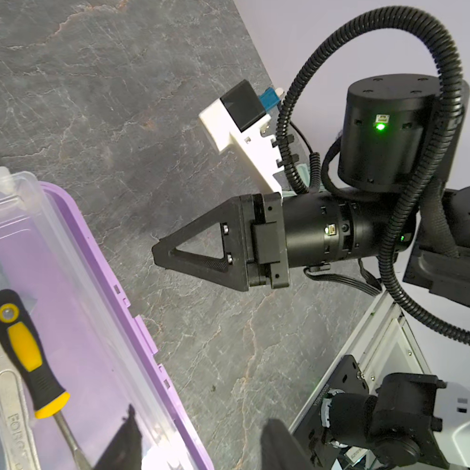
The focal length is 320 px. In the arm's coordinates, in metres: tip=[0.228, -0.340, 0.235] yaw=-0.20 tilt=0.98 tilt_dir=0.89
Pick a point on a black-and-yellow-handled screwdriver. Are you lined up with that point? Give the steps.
Black-and-yellow-handled screwdriver: pixel (5, 312)
Where the gripper would land, going straight down: (46, 404)
Offset right in the picture ≈ -0.050 m
Offset up in the picture ≈ 0.048 m
Picture right, in the arm's axes = (cos(yaw), sin(yaw)) = (cos(-0.20), sin(-0.20)) = (0.980, -0.199)
Picture up, in the arm's axes = (-sin(yaw), cos(yaw)) = (0.199, 0.980)
Move = offset right · picture right + offset up · picture up = -0.050 · (0.980, -0.199) + 0.048 · (0.199, 0.980) = (-0.039, 0.057) m
New position = tip + move = (0.228, -0.340) + (-0.039, 0.057) = (0.189, -0.283) m
Distance to move = √((-0.039)² + 0.057²) = 0.069 m
Lined up (within 0.02 m)? 0.069 ≥ 0.02, so no
